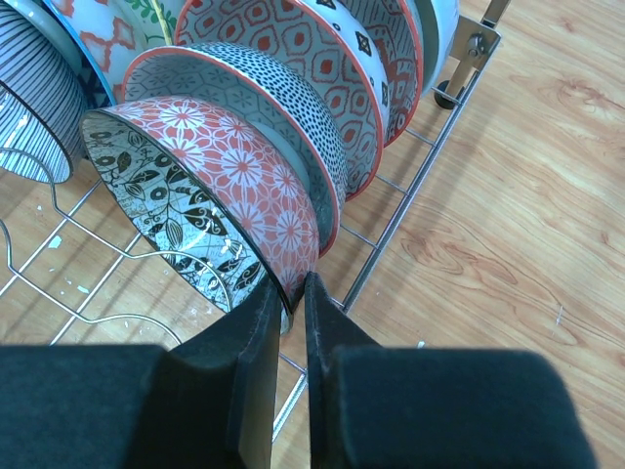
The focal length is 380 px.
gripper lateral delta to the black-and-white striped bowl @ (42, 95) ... 0.111 m to the left
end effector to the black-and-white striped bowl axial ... 0.071 m
